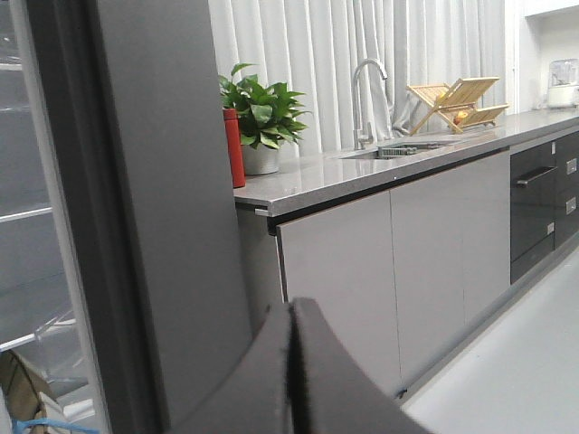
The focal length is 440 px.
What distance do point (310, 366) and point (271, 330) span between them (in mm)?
16

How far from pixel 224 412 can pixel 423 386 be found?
5.853 ft

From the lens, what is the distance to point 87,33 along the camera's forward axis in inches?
11.17

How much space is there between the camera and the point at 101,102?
29.4 centimetres

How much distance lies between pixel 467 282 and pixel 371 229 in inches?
27.21

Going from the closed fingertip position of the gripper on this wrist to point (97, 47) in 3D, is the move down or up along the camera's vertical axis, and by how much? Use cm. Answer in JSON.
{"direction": "up", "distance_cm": 13.5}

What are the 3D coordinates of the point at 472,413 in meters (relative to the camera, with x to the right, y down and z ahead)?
(0.627, 0.720, 1.562)

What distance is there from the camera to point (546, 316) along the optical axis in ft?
6.840

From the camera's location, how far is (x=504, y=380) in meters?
1.712

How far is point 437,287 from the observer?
1.536 m

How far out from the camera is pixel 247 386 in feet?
0.245

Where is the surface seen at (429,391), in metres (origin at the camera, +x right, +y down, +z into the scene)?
(0.502, 0.680, 1.647)

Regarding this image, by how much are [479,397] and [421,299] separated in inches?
19.70

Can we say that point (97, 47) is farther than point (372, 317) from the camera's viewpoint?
No

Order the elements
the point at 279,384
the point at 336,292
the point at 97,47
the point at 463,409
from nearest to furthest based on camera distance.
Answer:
the point at 279,384 < the point at 97,47 < the point at 336,292 < the point at 463,409

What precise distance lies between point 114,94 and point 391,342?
1.218 m

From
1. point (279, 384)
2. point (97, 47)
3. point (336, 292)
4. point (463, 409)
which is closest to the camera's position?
point (279, 384)

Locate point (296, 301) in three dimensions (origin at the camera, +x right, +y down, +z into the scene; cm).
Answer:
(0.1, 2.4, 11.4)

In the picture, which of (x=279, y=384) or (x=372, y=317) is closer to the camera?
(x=279, y=384)

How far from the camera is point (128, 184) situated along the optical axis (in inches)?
12.38

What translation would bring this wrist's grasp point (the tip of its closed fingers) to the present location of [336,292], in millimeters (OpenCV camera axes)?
(110, 188, 1029)

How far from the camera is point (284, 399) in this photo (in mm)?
72

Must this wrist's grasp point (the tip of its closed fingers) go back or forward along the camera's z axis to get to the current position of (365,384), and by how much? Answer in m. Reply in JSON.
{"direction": "back", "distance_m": 0.041}

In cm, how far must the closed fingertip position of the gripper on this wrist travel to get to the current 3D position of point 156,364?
26.8

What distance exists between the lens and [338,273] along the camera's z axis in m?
1.152

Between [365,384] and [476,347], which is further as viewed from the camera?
[476,347]

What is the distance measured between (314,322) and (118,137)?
24.9 cm
